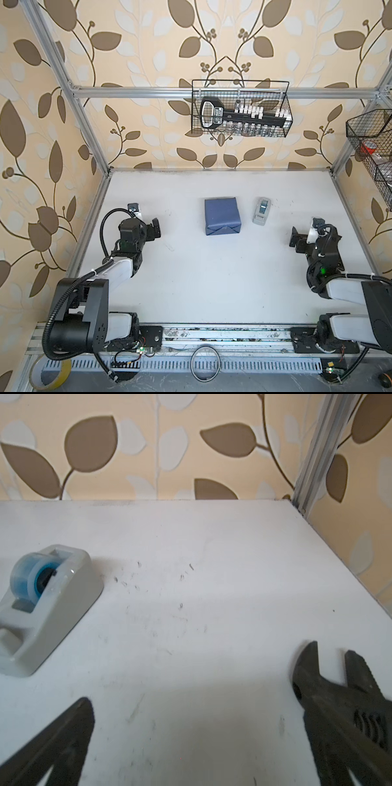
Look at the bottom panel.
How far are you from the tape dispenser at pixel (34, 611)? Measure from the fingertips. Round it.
Distance from the claw tips to the tape dispenser at pixel (34, 611) is estimated at 7 inches.
